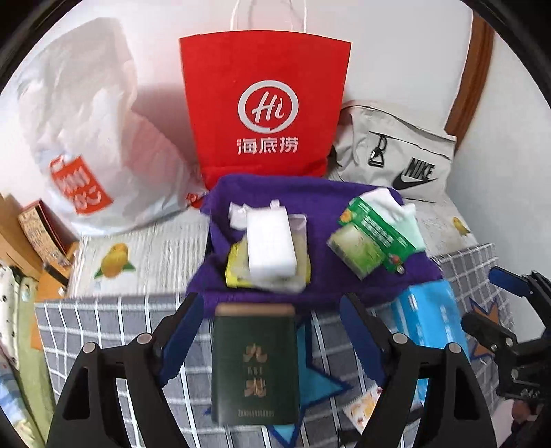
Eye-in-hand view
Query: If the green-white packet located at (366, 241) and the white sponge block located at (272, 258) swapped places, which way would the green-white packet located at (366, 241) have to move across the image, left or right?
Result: left
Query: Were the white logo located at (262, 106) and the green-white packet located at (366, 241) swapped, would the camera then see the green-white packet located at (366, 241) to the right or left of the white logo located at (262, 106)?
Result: left
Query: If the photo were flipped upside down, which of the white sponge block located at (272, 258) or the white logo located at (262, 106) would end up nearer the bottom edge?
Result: the white logo
